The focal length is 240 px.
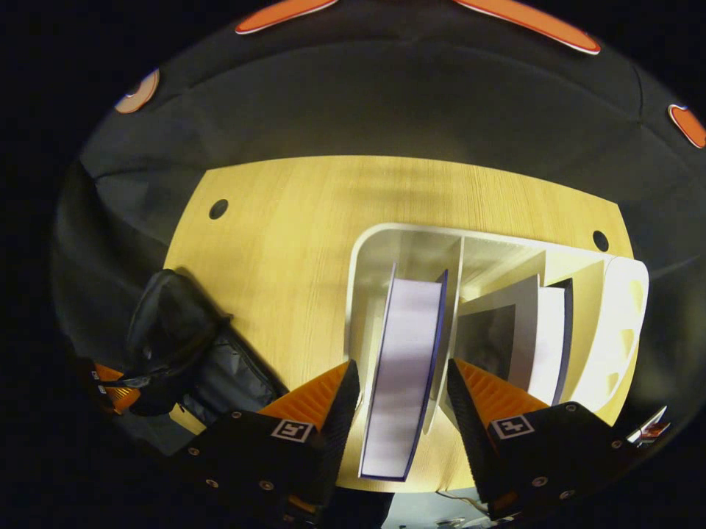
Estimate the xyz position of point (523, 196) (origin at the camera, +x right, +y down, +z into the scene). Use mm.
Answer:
(328, -159, 359)

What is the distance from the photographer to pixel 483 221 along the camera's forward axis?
0.359 m

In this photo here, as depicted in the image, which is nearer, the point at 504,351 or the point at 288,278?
the point at 504,351

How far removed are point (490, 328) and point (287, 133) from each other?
46.9 cm

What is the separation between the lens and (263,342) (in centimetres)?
36.8

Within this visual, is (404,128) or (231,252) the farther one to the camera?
(231,252)

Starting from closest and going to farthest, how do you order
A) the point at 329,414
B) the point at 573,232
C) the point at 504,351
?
the point at 329,414 → the point at 504,351 → the point at 573,232

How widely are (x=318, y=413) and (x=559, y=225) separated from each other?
512 mm

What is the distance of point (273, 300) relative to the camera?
38.6 cm

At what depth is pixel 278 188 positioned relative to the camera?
0.459 meters

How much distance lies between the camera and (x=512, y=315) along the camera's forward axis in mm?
131

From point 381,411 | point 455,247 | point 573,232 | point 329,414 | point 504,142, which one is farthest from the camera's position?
point 573,232

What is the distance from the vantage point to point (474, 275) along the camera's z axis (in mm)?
262

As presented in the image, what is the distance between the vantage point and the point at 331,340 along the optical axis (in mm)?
348

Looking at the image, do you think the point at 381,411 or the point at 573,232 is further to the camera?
the point at 573,232

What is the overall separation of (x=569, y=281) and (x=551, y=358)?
0.057 metres

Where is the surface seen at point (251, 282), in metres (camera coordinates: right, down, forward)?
(-0.187, 0.035, 0.404)

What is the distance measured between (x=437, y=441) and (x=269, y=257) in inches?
18.09

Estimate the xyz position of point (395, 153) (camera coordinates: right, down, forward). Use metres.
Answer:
(0.075, -0.251, 0.418)

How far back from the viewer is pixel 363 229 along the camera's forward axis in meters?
0.393

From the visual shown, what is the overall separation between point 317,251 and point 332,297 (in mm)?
93

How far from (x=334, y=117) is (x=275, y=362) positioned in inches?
18.31

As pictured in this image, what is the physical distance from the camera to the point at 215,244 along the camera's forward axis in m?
0.450
